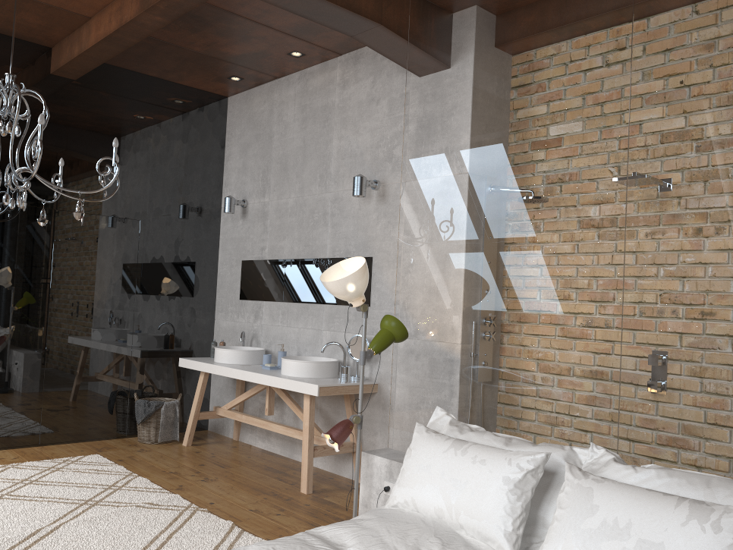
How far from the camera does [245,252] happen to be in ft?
21.0

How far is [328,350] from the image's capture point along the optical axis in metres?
5.40

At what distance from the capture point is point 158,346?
6350mm

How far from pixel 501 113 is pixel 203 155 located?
3.93 metres

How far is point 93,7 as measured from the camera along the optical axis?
486cm

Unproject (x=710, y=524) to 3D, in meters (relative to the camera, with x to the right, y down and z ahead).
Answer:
(1.09, 0.79, 2.13)

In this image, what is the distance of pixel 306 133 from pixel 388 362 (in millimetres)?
2192

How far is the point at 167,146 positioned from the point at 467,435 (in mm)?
4494

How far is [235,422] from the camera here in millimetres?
6262

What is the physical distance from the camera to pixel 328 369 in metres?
5.00

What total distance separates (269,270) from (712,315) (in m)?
4.08

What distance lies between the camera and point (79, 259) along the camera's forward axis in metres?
5.85

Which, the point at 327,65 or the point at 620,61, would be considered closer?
the point at 620,61

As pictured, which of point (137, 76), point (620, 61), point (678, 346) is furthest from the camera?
point (137, 76)

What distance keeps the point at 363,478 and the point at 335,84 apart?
128 inches

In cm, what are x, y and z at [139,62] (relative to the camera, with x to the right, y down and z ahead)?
(-201, -188, 595)

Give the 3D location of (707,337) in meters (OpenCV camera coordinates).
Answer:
(1.36, 0.25, 2.68)

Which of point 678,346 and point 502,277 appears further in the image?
point 502,277

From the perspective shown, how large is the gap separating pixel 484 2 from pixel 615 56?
2.96 ft

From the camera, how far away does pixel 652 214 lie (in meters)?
2.88

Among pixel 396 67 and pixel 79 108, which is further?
pixel 79 108

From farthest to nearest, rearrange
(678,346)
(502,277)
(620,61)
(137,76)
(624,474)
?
1. (137,76)
2. (502,277)
3. (620,61)
4. (678,346)
5. (624,474)

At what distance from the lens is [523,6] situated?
345cm
